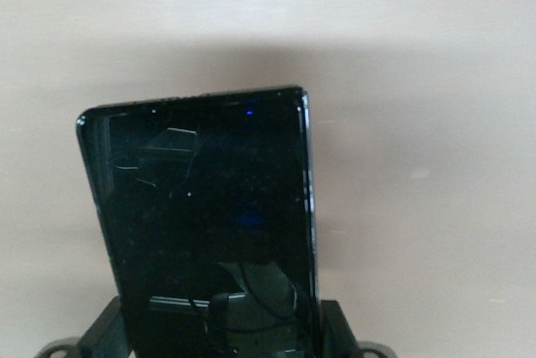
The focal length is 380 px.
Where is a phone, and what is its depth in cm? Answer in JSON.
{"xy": [201, 179], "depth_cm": 11.7}
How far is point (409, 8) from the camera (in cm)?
16.8
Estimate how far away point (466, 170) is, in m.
0.194
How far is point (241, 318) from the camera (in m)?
0.132
